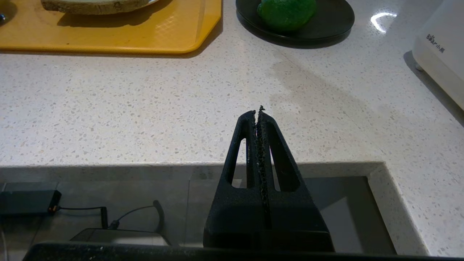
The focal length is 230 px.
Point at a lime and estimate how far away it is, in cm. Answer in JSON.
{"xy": [286, 12], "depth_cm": 32.6}
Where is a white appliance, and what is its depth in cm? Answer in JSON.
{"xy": [442, 47], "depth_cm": 28.5}
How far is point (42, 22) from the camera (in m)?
0.36
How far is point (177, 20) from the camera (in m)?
0.36
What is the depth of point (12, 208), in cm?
93.4
